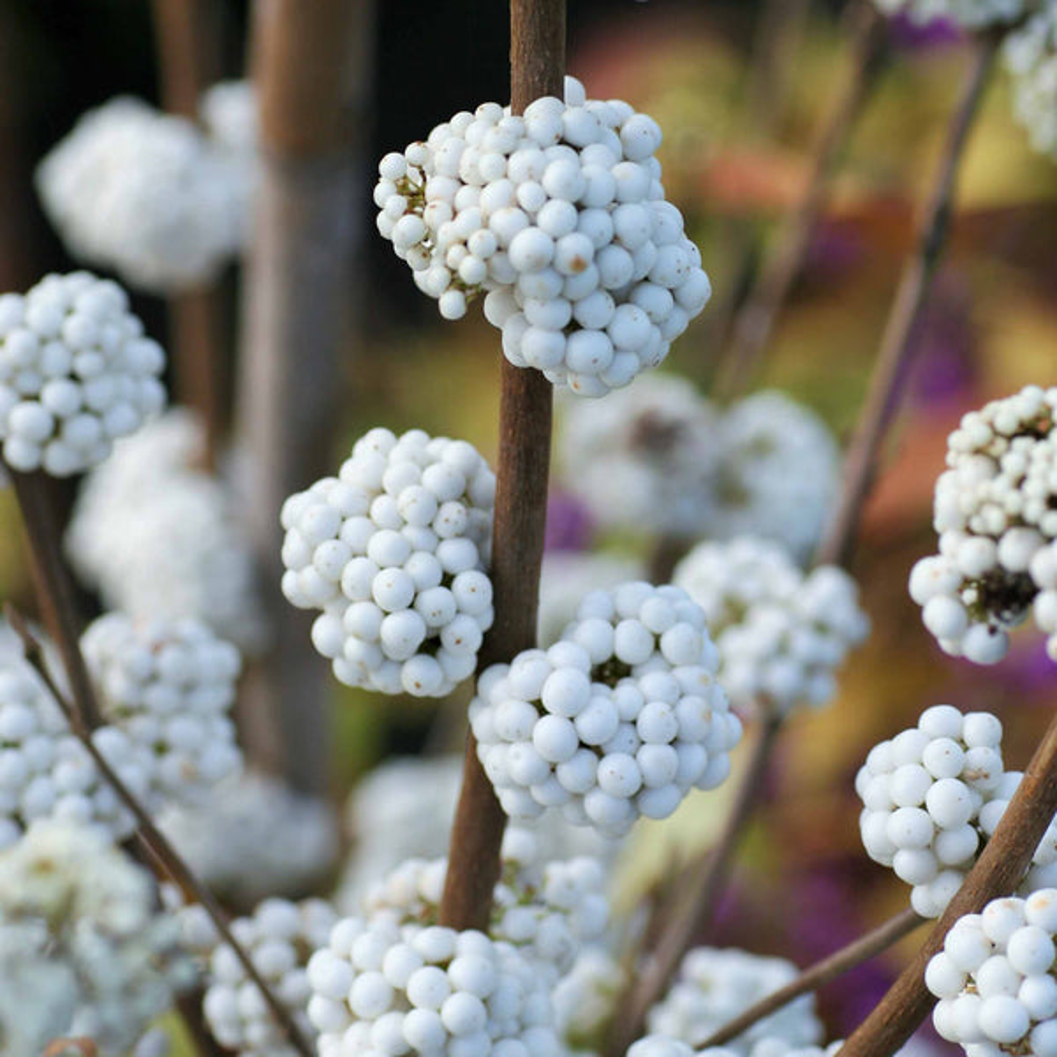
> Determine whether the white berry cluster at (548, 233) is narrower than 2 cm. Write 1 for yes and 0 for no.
0
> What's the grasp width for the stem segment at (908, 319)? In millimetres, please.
That'd be about 4 mm.
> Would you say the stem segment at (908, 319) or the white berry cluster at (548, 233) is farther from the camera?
The stem segment is farther.
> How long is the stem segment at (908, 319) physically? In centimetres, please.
Looks like 8.3 cm.
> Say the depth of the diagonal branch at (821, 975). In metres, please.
Looks like 0.229 m.
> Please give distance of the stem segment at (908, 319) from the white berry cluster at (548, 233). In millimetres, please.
Roughly 126 mm.
